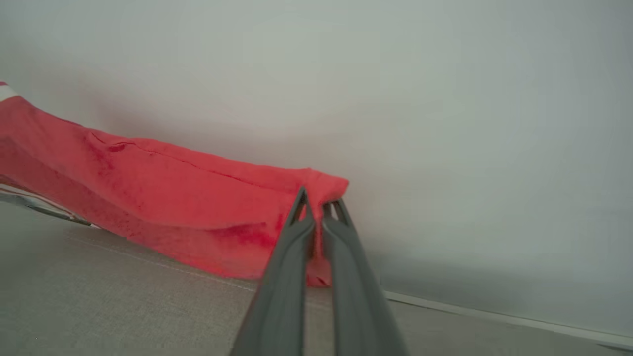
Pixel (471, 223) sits 259 millimeters from the camera.
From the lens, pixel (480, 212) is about 246 millimeters away.
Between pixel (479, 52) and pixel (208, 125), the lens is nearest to pixel (479, 52).
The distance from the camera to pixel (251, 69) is 182 millimeters.
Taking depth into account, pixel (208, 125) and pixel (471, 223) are 288 millimeters apart.
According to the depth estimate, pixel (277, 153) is 238 millimeters from the camera.
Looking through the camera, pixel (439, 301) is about 356 millimeters away.
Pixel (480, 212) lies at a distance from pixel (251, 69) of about 255 millimeters.
